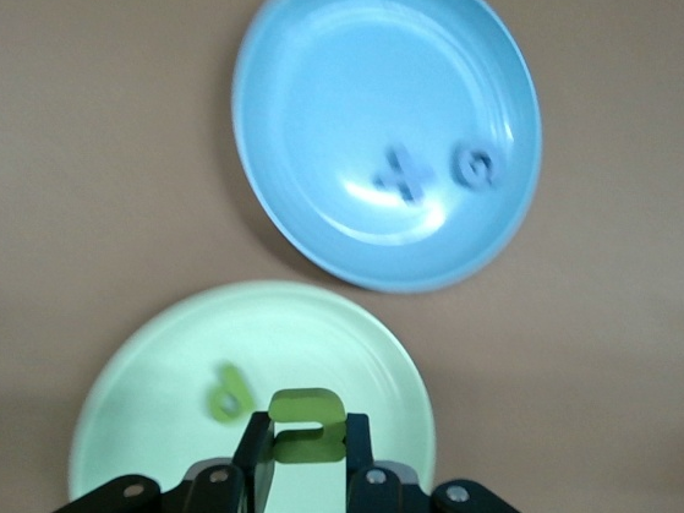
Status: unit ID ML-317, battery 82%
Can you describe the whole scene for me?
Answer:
Two plates, one blue and one pale green, sit on a plain tan surface. Two bluish letter shapes lie on the blue plate and a green one lies on the green plate. A black gripper at the bottom holds another green piece over the green plate.
I want to know how far the green letter located at <307, 404> is from the camera. Answer in centimetres. Roughly is fine.
Answer:
About 15 cm.
What distance separates the spot at <255, 36> from the camera in centimetres? Roughly is fine.
Answer:
About 27 cm.
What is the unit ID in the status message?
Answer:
ML-317
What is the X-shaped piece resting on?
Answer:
The blue plate
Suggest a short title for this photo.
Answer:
Sorting letters by colour
